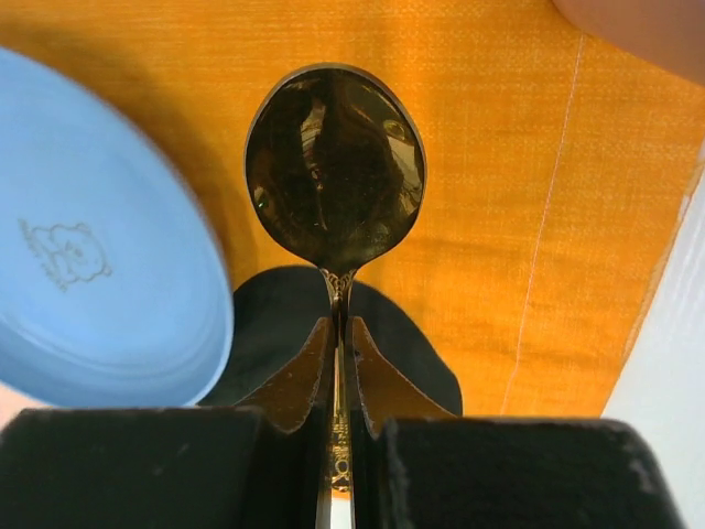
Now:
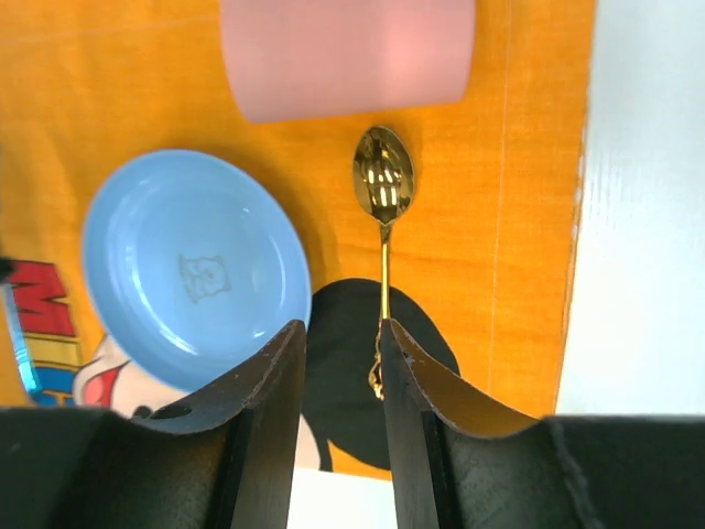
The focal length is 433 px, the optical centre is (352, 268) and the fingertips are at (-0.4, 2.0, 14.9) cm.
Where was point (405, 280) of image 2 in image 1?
[384, 272]
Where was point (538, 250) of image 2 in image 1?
[612, 236]
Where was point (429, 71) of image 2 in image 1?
out of view
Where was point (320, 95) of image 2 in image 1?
out of view
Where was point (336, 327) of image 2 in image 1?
[275, 334]
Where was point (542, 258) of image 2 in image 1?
[617, 248]
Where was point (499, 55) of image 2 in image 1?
out of view
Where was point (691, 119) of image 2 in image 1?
out of view
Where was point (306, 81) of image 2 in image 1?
out of view
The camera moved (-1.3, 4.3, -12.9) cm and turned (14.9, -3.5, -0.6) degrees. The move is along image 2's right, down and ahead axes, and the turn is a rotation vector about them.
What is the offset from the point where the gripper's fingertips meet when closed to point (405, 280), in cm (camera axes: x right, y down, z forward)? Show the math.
Match in image 1: (384, 272)
Lens distortion: small
Corrected for the turn = (384, 272) rotated by (-14.9, 3.5, 0.6) degrees = (412, 388)
Parallax in y = 388 - 280 = 108 px
Pixels from centre = 388 - 268 = 120 px
Depth = (focal length × move down - pixels from centre × move ahead) / parallax = (433 × 4.3 - 120 × (-12.9)) / 108 = (1861.9 - (-1548)) / 108 = 3409.9 / 108 = 31.6 cm
Right of the camera = (x - centre x) × depth / focal length = (405 - 352) × 31.6 / 433 = 3.9 cm
Down from the camera = (y - centre y) × depth / focal length = (280 - 268) × 31.6 / 433 = 0.9 cm
From the fingertips = (right, down, depth) - fingertips = (3.9, 0.9, 31.6) - (-0.4, 2.0, 14.9) = (4.3, -1.1, 16.7) cm
Between the fingers? no
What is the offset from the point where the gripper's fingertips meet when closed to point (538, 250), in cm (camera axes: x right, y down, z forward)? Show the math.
Match in image 1: (612, 236)
Lens distortion: small
Corrected for the turn = (612, 236) rotated by (-14.9, 3.5, 0.6) degrees = (654, 354)
Parallax in x = 654 - 538 = 116 px
Pixels from centre = 654 - 352 = 302 px
Depth = (focal length × move right - pixels from centre × move ahead) / parallax = (433 × (-1.3) - 302 × (-12.9)) / 116 = (-562.9 - (-3895.8)) / 116 = 3332.9 / 116 = 28.7 cm
Right of the camera = (x - centre x) × depth / focal length = (538 - 352) × 28.7 / 433 = 12.3 cm
Down from the camera = (y - centre y) × depth / focal length = (250 - 268) × 28.7 / 433 = -1.2 cm
From the fingertips = (right, down, depth) - fingertips = (12.3, -1.2, 28.7) - (-0.4, 2.0, 14.9) = (12.7, -3.2, 13.8) cm
Between the fingers? no
